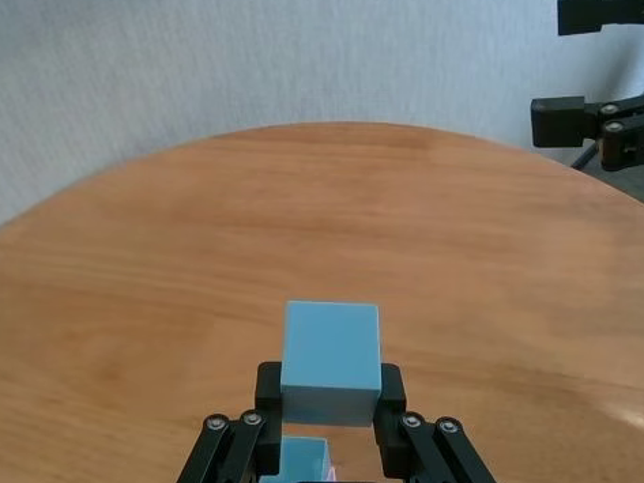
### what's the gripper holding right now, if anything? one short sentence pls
It's holding a light blue block between its two fingers.

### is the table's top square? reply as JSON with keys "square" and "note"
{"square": false, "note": "the visible edge of the table is curved, not square"}

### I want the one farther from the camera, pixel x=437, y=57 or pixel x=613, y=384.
pixel x=437, y=57

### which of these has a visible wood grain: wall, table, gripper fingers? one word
Table

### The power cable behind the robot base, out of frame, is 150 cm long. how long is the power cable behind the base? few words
150 cm

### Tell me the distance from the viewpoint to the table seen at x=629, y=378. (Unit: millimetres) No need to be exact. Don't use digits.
two hundred eighty millimetres

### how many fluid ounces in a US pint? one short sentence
There are 16 US fluid ounces in a US pint.

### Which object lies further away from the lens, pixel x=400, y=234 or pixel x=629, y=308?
pixel x=400, y=234

